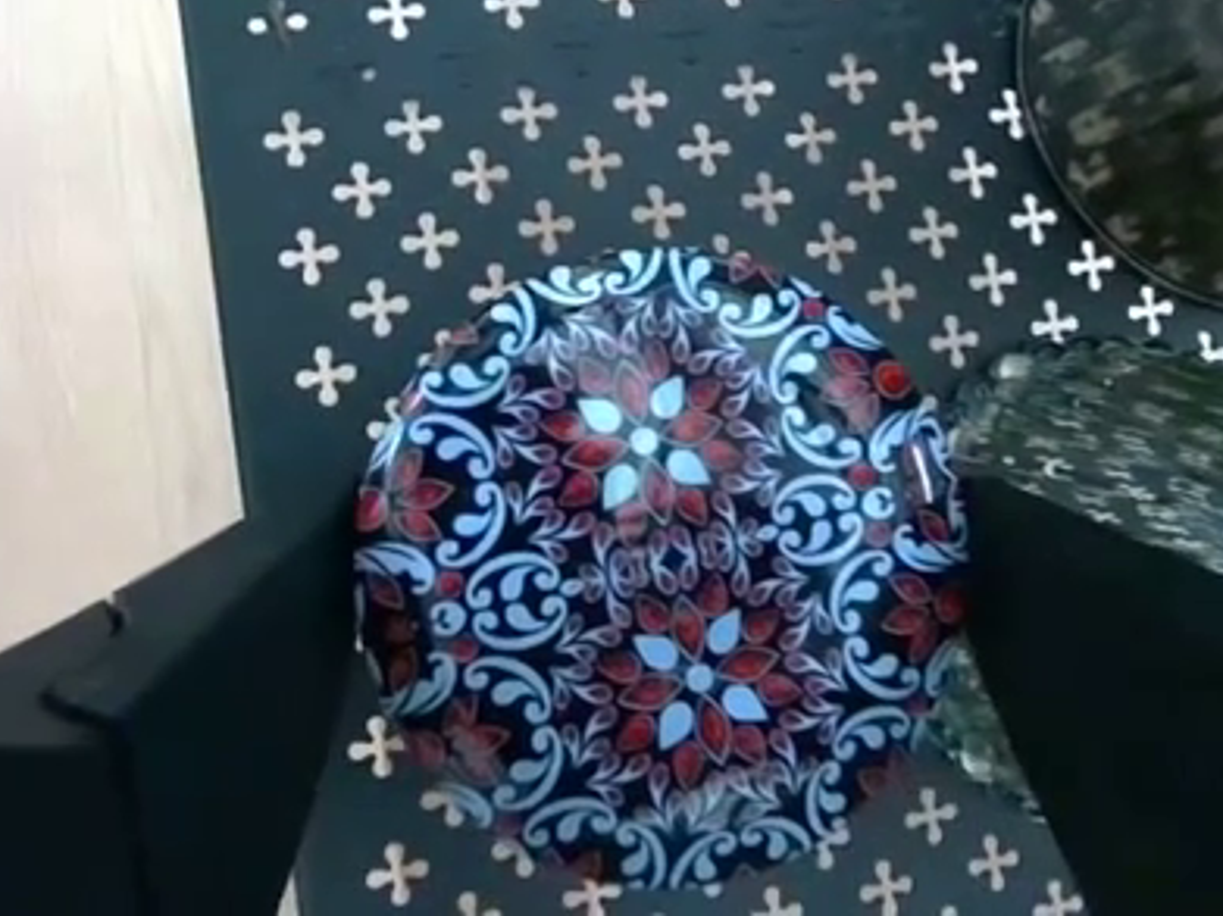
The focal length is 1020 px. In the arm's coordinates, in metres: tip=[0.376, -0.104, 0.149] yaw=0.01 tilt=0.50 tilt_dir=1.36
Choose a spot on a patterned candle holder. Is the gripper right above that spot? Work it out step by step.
Patterned candle holder: at (655, 558)
Going straight down, the gripper lands at: (672, 519)
Offset right in the picture ≈ -0.005 m
Offset up in the picture ≈ -0.003 m
Picture right, in the arm's axes = (cos(yaw), sin(yaw)) = (cos(0.01), sin(0.01)) = (1.000, 0.010)
Picture up, in the arm's axes = (-sin(yaw), cos(yaw)) = (-0.010, 1.000)
Move = offset right × picture right + offset up × picture up = -0.005 × (1.000, 0.010) + (-0.003) × (-0.010, 1.000) = (-0.005, -0.003) m
New position = tip + move = (0.376, -0.104) + (-0.005, -0.003) = (0.371, -0.107) m
Distance to move = √((-0.005)² + (-0.003)²) = 0.006 m
Lined up (within 0.02 m)? 0.006 < 0.02, so yes
